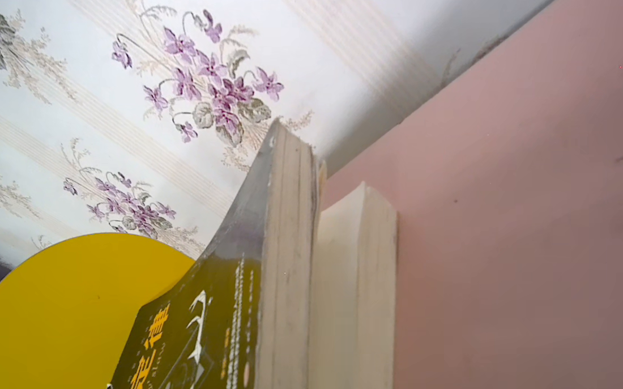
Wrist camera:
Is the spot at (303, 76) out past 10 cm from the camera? yes
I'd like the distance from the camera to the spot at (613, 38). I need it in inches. 5.4 in
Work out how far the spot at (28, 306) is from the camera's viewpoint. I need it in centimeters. 22.6 cm
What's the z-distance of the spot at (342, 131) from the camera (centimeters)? 32.4 cm
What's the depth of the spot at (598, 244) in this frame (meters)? 0.101 m
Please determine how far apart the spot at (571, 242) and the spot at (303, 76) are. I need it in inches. 8.9 in
